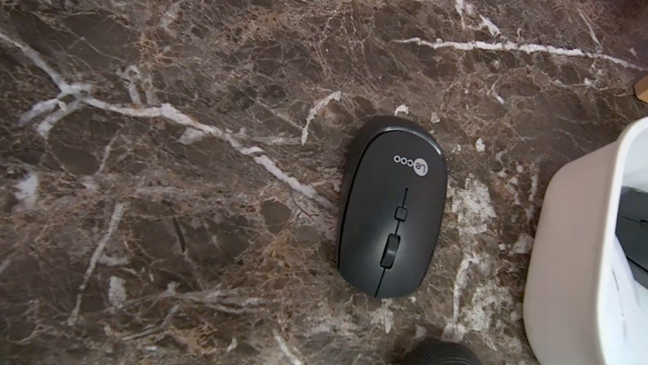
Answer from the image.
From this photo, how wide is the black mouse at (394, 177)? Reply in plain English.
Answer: I'd put it at 5.5 centimeters.
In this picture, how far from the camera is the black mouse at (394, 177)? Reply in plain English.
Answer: I'd estimate 19.2 centimeters.
